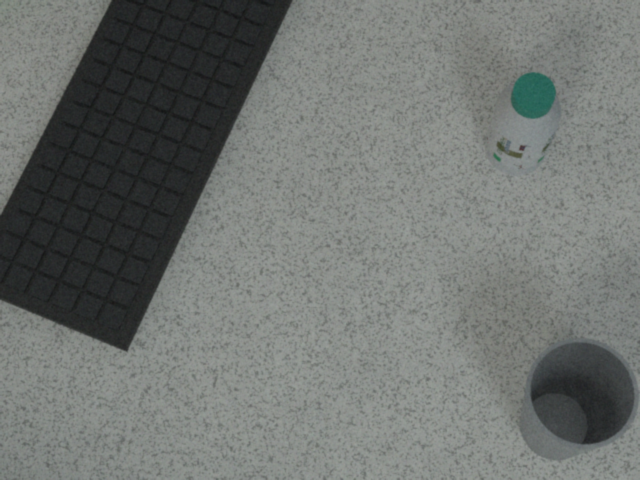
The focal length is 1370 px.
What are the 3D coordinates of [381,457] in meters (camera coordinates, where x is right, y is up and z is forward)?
(0.044, -0.155, 0.979)

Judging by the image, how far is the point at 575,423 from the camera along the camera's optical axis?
98.1cm

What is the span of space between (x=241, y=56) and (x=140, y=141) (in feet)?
0.34

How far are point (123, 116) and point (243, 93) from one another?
0.09 meters

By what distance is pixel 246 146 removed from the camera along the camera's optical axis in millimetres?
1055

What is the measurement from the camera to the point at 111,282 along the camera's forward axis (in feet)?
3.29

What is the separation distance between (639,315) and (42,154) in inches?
18.22

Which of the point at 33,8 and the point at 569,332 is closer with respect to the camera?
the point at 569,332

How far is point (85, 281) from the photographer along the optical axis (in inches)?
39.55

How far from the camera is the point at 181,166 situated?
3.384 ft

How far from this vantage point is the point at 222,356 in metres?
1.00

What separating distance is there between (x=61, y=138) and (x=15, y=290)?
12.2 centimetres

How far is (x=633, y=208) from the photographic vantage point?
1.04 meters

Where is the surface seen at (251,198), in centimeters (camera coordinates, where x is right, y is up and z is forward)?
(-5.2, 3.2, 104.1)

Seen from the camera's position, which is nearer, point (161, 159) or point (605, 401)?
point (605, 401)

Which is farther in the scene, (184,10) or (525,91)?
(184,10)

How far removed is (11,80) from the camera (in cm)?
107.3
